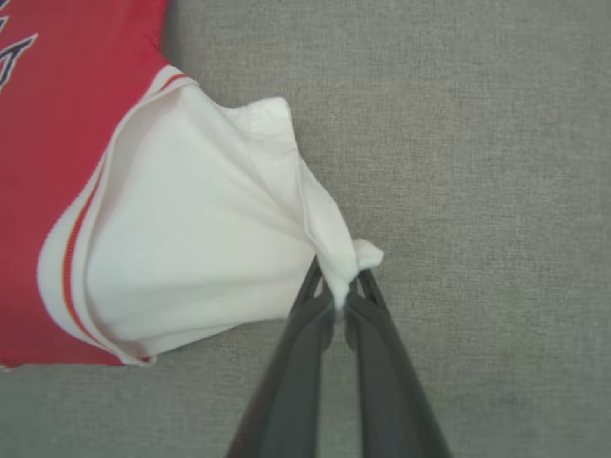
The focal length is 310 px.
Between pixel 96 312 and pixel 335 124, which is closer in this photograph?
pixel 96 312

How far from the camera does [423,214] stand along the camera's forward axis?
0.509 ft

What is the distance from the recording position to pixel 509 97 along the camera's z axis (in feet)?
0.513

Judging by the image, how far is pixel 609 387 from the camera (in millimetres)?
138

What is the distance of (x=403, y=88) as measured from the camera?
16.4cm

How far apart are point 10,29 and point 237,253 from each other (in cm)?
20.5

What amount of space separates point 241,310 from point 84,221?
0.067 m

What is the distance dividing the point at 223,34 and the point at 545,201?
0.651 feet

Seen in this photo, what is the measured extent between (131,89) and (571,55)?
0.225m

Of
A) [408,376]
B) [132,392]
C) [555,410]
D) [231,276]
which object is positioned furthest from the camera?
[132,392]

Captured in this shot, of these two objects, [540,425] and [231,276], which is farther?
[540,425]

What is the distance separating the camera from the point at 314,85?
170mm

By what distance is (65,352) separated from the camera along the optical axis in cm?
14.1

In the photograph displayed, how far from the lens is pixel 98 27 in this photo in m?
0.164

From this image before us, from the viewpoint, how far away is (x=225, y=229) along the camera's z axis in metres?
0.122

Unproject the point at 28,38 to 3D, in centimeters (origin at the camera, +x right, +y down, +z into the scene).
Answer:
(-15.5, -10.6, 17.5)

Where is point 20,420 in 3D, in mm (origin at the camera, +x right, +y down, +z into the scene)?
(-167, 112, 184)

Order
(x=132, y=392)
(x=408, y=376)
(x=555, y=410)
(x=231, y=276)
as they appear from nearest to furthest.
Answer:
(x=408, y=376) → (x=231, y=276) → (x=555, y=410) → (x=132, y=392)

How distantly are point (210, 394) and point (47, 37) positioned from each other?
8.28 inches

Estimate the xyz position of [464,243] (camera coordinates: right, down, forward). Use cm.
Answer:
(8.0, 0.8, 15.1)

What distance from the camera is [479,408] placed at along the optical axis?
0.146 metres

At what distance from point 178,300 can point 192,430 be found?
8.9 cm

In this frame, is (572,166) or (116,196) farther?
(572,166)
